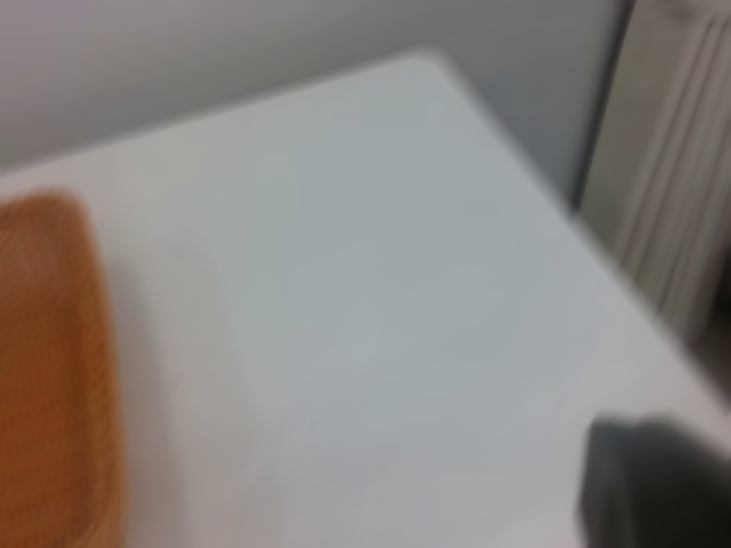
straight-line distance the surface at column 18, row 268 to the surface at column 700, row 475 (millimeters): 547
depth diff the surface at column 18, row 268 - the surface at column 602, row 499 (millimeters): 433
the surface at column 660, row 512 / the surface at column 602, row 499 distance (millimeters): 23
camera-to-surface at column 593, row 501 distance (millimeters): 120
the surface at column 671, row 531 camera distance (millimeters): 87
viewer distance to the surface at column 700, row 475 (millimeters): 103
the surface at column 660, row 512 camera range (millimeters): 92
